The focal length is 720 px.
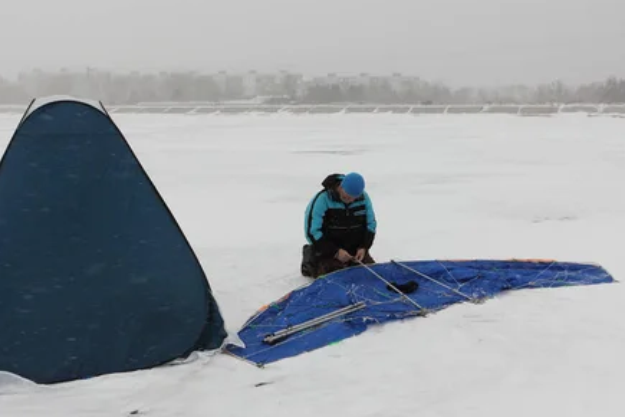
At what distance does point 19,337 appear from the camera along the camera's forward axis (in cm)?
388

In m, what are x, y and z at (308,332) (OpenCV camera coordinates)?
(-0.03, 0.78, 4.49)

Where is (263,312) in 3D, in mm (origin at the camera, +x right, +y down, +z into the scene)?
(-332, 708, 4901)

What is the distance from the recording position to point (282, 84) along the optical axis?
57.3 m

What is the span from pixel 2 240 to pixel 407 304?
102 inches

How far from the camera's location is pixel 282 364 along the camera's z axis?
13.3ft

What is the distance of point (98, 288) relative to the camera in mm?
4048

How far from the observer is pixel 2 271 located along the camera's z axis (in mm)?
3946

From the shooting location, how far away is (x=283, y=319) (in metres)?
4.71

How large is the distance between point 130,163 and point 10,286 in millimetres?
946

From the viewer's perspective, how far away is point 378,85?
2190 inches

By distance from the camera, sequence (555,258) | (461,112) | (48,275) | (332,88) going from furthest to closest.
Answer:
(332,88) > (461,112) > (555,258) > (48,275)

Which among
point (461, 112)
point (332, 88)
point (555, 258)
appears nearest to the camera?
point (555, 258)

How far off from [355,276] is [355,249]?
1.90ft

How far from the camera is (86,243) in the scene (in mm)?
4056

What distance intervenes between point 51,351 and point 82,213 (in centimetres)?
78

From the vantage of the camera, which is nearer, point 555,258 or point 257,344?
point 257,344

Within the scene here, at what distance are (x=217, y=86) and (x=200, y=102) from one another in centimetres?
1675

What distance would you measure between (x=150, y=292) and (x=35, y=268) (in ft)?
2.10

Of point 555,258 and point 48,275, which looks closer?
point 48,275

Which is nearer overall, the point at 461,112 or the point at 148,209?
the point at 148,209

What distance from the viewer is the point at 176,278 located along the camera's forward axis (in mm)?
4253

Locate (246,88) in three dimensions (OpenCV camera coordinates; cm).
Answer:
(-519, -942, 5694)
